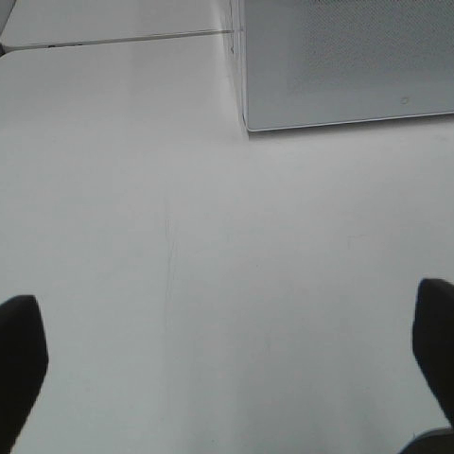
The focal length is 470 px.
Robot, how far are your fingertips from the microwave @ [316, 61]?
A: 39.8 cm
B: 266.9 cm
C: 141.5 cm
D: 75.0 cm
A
